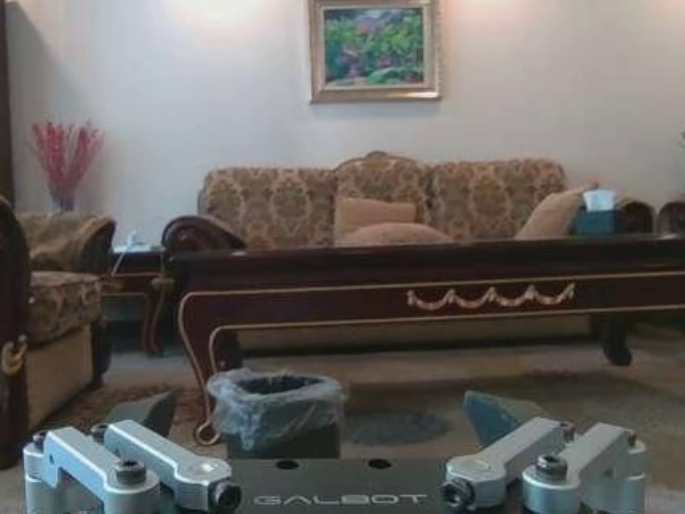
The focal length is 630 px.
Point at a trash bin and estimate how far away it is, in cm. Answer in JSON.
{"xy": [277, 411], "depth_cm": 109.4}
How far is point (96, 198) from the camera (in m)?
3.837
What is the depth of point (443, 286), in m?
1.704
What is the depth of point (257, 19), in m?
3.845
